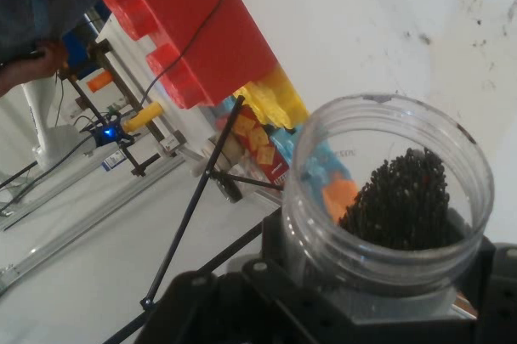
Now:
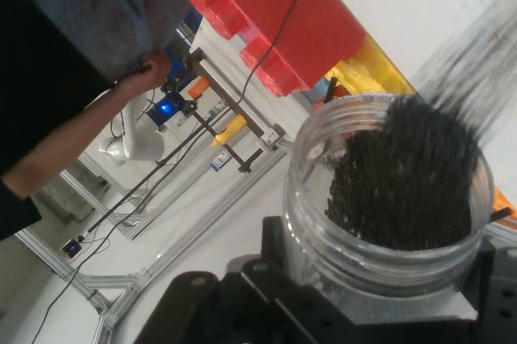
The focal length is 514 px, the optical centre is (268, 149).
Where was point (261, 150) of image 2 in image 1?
[158, 155]
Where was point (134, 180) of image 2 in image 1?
[16, 167]
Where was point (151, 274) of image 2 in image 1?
[19, 272]
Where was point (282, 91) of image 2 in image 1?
[186, 103]
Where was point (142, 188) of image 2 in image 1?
[23, 176]
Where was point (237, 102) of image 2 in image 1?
[140, 102]
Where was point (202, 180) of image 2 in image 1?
[90, 178]
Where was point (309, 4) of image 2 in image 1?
[224, 21]
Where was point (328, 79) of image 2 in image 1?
[236, 97]
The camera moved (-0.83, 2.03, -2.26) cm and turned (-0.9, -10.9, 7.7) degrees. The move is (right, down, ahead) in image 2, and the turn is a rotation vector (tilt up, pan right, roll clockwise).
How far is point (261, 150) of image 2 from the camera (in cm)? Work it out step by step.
Same point in image 1: (158, 155)
Lens distortion: small
Corrected for the turn = (158, 155) rotated by (0.9, 10.9, -7.7) degrees = (258, 155)
Disparity in y = 155 - 150 = 5 px, too small to triangulate
Estimated depth ≈ 266.3 cm
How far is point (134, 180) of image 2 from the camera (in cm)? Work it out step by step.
Same point in image 1: (16, 167)
Lens distortion: small
Corrected for the turn = (16, 167) rotated by (0.9, 10.9, -7.7) degrees = (132, 183)
Disparity in y = 183 - 180 = 3 px, too small to triangulate
Estimated depth ≈ 557.6 cm
